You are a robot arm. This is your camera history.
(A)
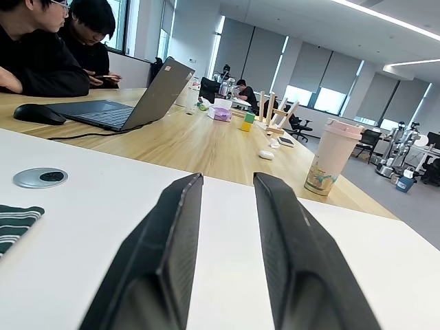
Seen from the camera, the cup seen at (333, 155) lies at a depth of 19 inches.
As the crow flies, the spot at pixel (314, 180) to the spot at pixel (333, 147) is 4 inches.
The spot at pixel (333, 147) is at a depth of 18 inches.
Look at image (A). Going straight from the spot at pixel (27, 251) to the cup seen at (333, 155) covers 21 inches.
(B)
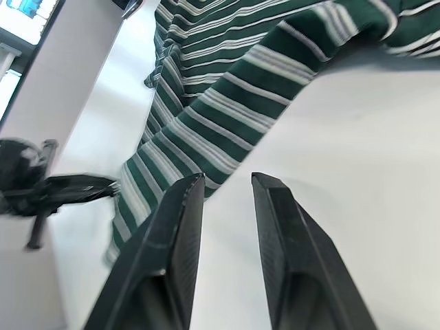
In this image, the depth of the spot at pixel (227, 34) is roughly 9 inches.
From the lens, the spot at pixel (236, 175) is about 6 inches away.
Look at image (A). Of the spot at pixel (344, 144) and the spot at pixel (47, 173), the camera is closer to the spot at pixel (47, 173).
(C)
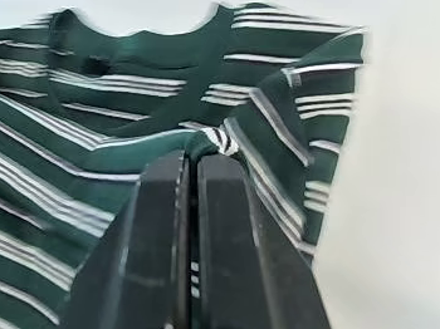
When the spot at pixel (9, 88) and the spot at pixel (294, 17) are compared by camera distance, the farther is the spot at pixel (9, 88).
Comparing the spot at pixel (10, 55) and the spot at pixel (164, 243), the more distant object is the spot at pixel (10, 55).
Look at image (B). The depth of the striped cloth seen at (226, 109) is 6 inches.
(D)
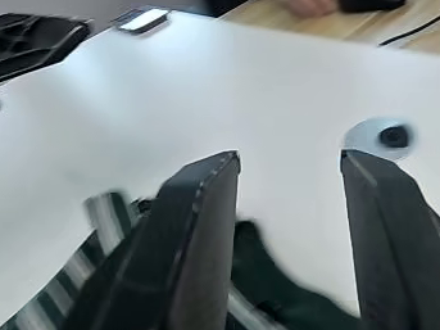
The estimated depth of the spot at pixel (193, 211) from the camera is 3 inches.
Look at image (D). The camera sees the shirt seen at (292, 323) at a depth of 9 inches.
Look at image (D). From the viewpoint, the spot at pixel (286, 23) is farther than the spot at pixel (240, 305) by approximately 15 inches.
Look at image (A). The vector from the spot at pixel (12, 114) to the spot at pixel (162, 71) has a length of 15 inches.
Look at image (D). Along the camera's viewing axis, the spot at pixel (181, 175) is 3 inches out.
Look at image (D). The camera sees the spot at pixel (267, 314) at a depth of 9 inches.
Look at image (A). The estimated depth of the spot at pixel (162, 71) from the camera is 23 inches.
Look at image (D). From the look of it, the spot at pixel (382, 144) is 12 inches from the camera.
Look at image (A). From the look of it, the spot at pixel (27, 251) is 7 inches from the camera.
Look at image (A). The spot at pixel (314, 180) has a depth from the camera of 20 inches.
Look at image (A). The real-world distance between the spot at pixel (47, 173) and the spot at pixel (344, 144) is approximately 22 inches.
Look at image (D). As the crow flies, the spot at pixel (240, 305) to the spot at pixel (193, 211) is 7 inches.
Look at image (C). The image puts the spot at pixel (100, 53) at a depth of 9 inches.
